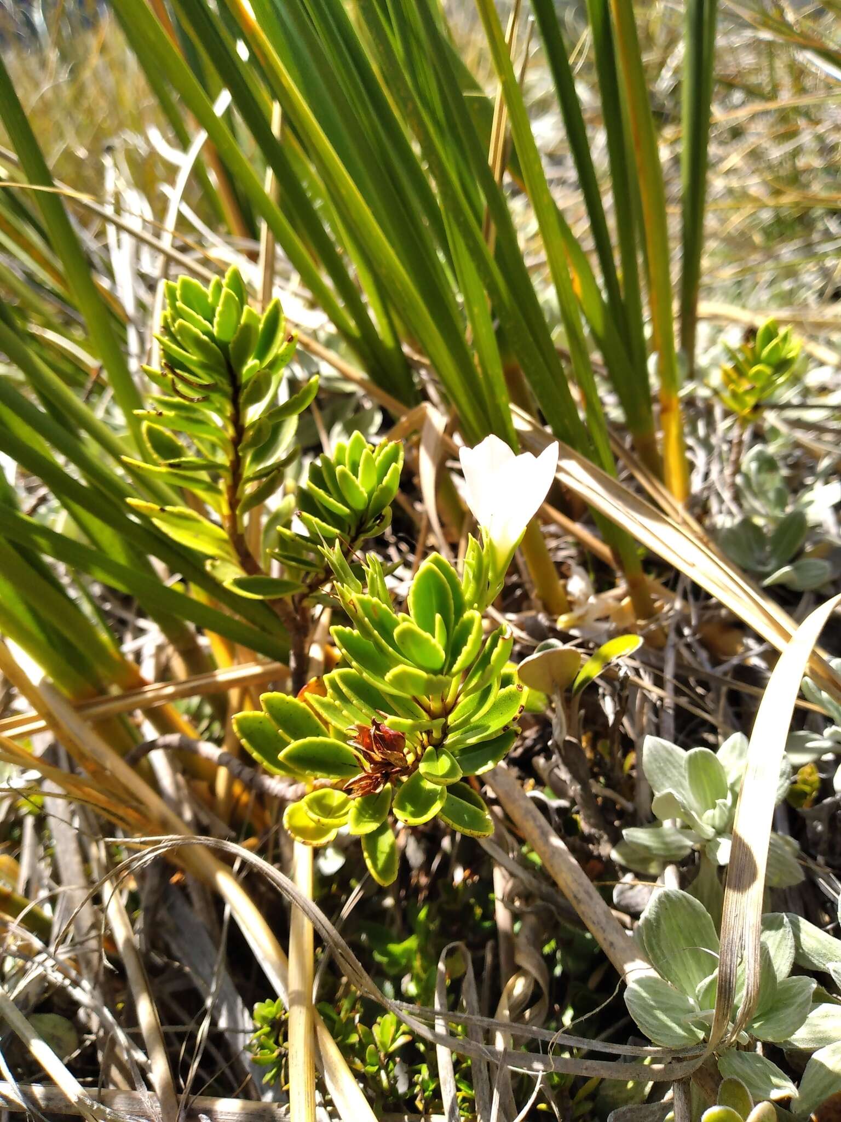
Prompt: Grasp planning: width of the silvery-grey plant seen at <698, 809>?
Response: 1.2 inches

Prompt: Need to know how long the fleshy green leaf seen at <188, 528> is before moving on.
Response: 0.9 inches

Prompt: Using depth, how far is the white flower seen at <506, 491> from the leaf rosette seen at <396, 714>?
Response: 1.5 inches

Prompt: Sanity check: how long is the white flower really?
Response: 0.7 inches

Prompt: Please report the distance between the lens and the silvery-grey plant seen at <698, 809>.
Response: 7.8 inches

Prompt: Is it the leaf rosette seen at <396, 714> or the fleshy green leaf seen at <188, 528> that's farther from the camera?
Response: the fleshy green leaf

